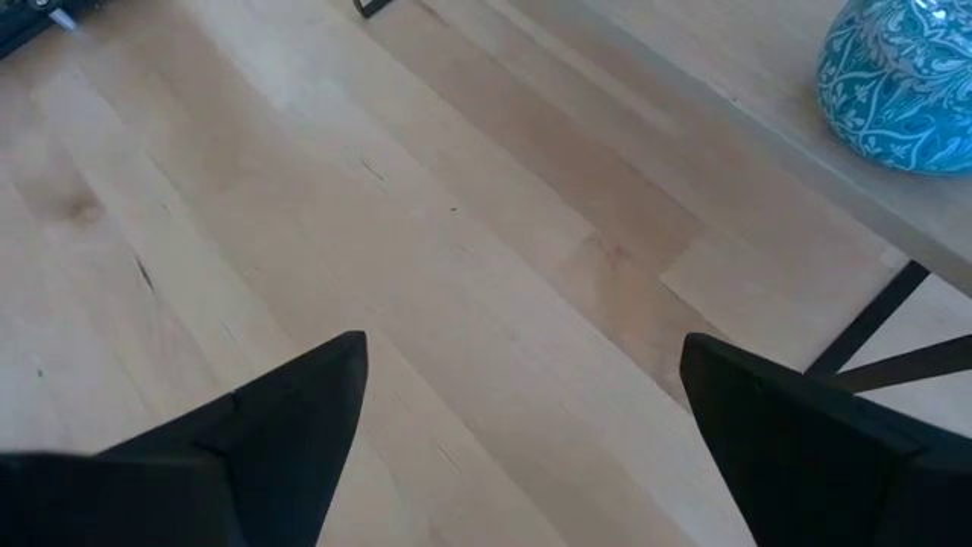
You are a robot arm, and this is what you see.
Query: how far till the fingertips are even with the round light blue patterned holder @ (896,58)
Use mm. Answer in JSON.
Result: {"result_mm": 33}
Query: Side offset from my fingertips to the round light blue patterned holder @ (896,58)? Use mm. Answer in JSON. Positive means right.
Result: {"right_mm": 89}
Query: Up or down in the image to point at the round light blue patterned holder @ (896,58)? Answer in JSON.
Result: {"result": "up"}
